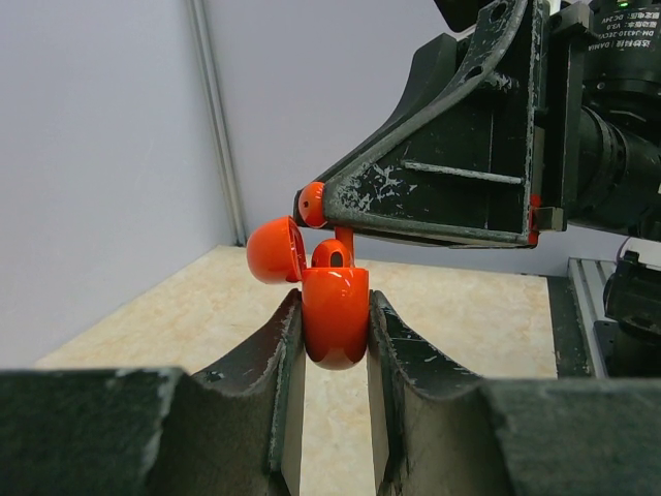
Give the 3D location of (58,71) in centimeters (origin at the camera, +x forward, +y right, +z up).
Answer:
(59.0, -41.0, 26.1)

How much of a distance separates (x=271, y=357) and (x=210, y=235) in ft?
2.948

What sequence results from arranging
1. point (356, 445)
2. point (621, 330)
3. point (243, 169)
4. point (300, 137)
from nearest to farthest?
1. point (356, 445)
2. point (621, 330)
3. point (300, 137)
4. point (243, 169)

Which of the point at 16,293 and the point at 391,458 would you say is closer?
the point at 391,458

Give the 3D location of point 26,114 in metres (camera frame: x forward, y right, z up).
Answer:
(0.557, -0.432, 0.188)

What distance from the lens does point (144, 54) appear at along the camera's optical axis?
72.2 centimetres

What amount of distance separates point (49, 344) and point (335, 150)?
1.990 ft

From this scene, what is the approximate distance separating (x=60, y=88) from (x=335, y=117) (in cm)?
46.3

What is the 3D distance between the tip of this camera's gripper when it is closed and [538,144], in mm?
101

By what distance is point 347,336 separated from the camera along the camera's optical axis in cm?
11.5

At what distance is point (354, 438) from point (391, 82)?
60.2cm

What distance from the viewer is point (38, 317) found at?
1.974ft

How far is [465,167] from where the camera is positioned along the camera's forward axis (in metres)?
0.155

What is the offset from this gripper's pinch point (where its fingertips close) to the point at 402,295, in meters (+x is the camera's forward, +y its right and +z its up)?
(0.537, 0.112, -0.060)

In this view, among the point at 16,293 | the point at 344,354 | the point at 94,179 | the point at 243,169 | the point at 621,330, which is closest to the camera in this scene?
the point at 344,354

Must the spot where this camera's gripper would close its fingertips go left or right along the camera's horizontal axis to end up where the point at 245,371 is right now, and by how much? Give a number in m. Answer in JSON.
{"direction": "left", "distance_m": 0.018}

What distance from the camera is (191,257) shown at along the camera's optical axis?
888 millimetres

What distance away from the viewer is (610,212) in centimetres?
20.9

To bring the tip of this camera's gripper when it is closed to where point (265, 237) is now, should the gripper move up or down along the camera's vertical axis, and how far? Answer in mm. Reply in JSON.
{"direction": "up", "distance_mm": 23}

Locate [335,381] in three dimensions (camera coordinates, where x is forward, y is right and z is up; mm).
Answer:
(509, -1, -168)

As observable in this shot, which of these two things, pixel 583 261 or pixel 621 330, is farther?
pixel 583 261

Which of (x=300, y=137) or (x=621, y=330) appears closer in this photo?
(x=621, y=330)

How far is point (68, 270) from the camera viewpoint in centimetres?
63.6

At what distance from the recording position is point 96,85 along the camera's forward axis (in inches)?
25.44

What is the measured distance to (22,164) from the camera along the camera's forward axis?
560 millimetres

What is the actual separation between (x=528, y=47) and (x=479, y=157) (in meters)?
0.045

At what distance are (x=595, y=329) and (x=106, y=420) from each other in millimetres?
638
